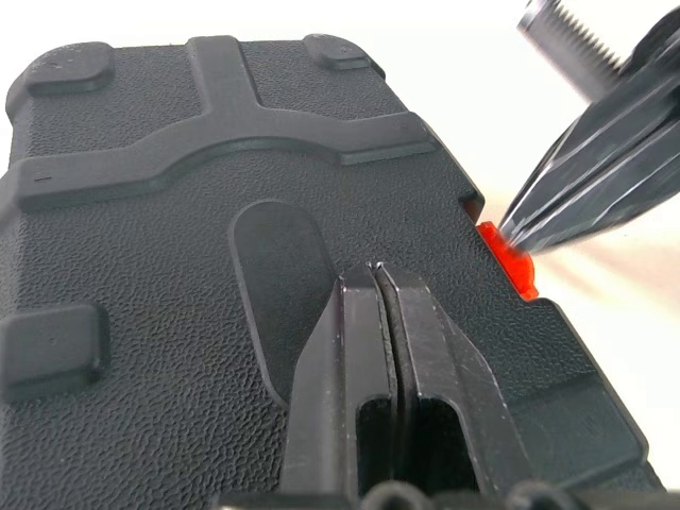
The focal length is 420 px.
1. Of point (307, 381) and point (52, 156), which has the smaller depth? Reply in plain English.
It's point (307, 381).
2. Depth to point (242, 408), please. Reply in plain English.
Roughly 3.3 inches from the viewpoint.
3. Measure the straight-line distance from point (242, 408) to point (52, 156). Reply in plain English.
Around 3.5 inches, point to point.
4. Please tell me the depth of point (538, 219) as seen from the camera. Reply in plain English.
4.2 inches.
